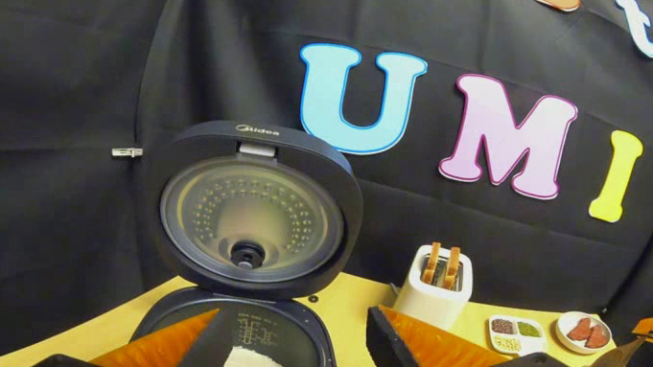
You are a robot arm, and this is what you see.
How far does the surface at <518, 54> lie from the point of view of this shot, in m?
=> 0.616 metres
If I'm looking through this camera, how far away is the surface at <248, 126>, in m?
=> 0.254 metres
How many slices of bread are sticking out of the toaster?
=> Two slices
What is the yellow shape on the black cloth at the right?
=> A letter I
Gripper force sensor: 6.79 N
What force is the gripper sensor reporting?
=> The gripper force sensor reports 6.79 N.
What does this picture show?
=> A robot gripper's view of a table with an open rice cooker, a white toaster and small dishes of food, in front of a black cloth decorated with colourful letters.
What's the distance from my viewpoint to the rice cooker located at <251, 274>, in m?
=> 0.361 metres
